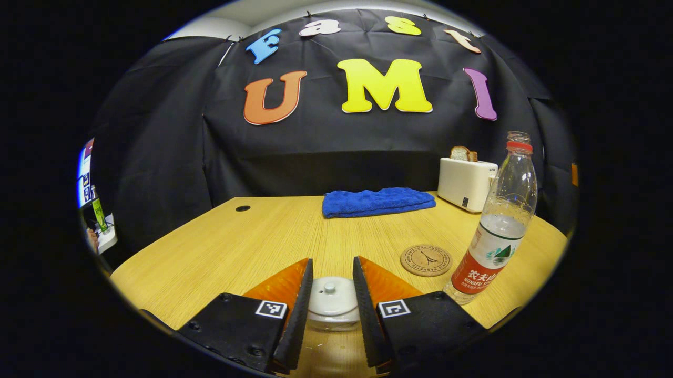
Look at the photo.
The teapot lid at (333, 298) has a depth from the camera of 9.3 centimetres.
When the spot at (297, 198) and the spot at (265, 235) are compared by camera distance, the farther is the spot at (297, 198).
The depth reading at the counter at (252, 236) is 33.8 centimetres.
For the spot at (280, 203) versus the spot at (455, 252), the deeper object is the spot at (280, 203).
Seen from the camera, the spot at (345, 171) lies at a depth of 59.0 centimetres.
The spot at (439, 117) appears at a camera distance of 47.8 centimetres.
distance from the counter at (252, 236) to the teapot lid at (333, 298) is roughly 30.9 centimetres
